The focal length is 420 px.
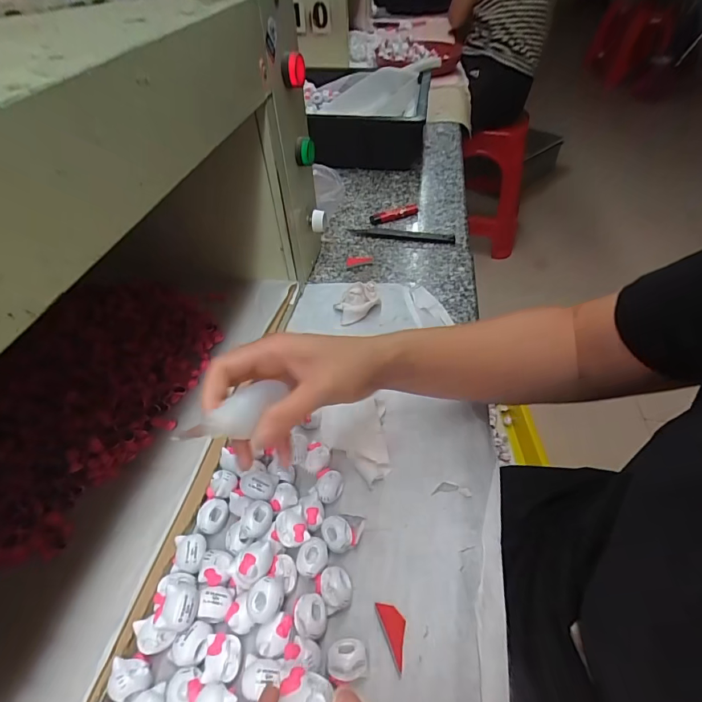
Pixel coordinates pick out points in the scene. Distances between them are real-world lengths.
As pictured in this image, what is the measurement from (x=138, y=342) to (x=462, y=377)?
12.95 inches

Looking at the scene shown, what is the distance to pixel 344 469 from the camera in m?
0.34

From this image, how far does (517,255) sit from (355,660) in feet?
8.61

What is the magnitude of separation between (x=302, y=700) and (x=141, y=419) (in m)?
0.28

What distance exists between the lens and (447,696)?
0.814 ft

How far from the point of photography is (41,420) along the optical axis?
0.37 metres

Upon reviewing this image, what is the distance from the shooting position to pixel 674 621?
204mm

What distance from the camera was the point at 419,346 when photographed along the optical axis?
301 mm

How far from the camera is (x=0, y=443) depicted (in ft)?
1.15

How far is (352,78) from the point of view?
115.1 cm

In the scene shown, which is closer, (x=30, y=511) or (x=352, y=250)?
(x=30, y=511)

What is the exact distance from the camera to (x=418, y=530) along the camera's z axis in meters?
0.31

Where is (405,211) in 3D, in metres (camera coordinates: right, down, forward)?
(0.091, -0.235, 0.700)

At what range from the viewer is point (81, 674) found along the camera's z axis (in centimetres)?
24.8

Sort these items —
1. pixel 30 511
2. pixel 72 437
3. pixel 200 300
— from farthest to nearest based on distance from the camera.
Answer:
1. pixel 200 300
2. pixel 72 437
3. pixel 30 511

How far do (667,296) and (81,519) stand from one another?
474 mm

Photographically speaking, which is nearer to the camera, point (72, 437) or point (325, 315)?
point (72, 437)

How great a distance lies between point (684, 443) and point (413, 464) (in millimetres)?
183

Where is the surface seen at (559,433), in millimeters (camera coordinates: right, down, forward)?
(252, 99, 504)

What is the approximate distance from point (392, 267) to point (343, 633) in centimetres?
42.5

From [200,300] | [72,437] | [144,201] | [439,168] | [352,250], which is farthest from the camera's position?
[439,168]

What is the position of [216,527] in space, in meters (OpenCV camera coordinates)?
(-0.101, 0.132, 0.312)

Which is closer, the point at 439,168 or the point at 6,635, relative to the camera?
the point at 6,635
